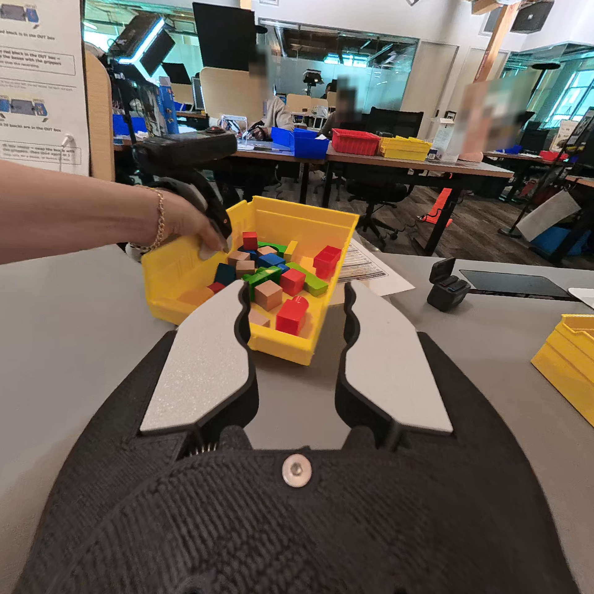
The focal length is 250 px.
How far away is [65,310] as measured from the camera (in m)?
0.340

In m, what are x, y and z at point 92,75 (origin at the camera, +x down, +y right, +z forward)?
(-0.359, -0.331, 0.404)

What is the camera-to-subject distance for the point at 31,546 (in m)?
0.163

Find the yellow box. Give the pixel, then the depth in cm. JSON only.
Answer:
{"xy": [180, 273], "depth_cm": 33.3}

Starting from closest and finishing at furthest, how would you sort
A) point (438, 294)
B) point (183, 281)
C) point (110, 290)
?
point (183, 281), point (110, 290), point (438, 294)

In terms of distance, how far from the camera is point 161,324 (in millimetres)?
335

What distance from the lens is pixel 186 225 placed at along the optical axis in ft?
0.982

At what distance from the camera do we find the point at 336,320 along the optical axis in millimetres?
375

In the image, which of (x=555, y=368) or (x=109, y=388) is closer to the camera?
(x=109, y=388)

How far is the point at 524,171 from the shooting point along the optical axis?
157.59 inches

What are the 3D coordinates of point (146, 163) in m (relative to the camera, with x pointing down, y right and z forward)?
(-0.145, -0.164, 0.271)

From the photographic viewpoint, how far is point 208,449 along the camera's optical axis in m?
0.067

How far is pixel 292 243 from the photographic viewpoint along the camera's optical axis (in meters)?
0.491

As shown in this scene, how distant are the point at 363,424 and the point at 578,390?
50.1 cm

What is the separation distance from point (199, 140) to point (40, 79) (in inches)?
14.17

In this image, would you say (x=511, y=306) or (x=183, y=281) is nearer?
(x=183, y=281)

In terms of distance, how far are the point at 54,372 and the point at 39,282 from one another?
0.203 m

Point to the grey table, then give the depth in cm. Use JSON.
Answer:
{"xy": [64, 337], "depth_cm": 30.3}

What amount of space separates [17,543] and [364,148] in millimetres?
1914
